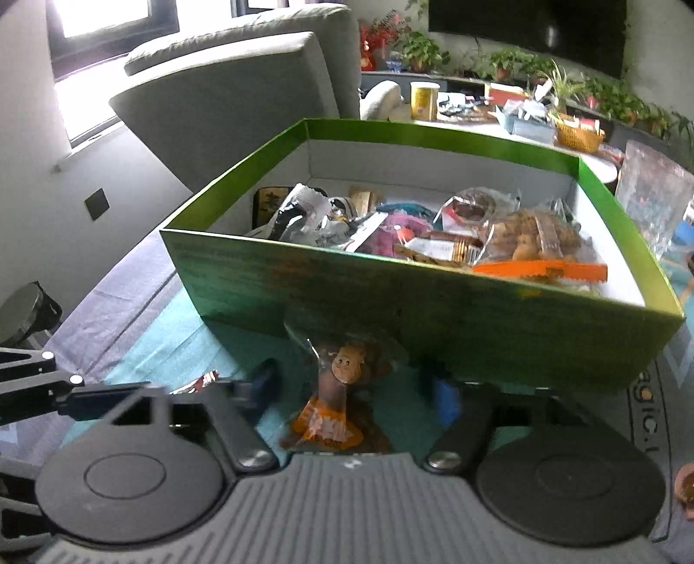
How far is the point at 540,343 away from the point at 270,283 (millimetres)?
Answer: approximately 131 millimetres
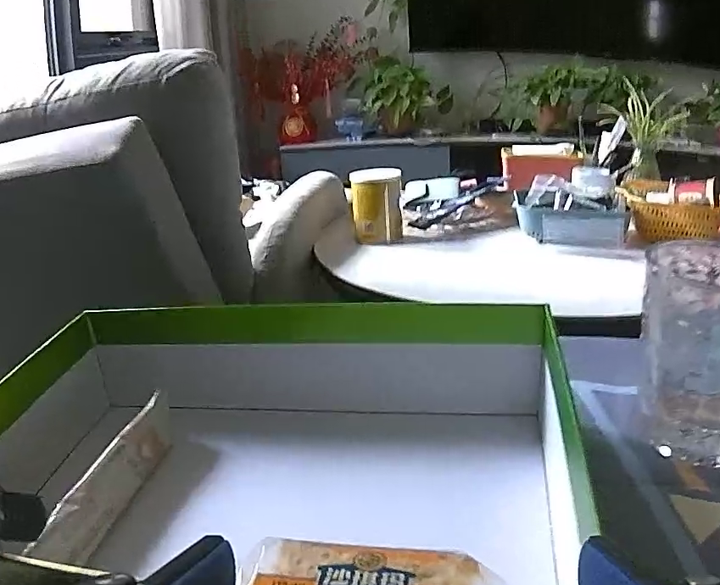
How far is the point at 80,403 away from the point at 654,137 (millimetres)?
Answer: approximately 1210 millimetres
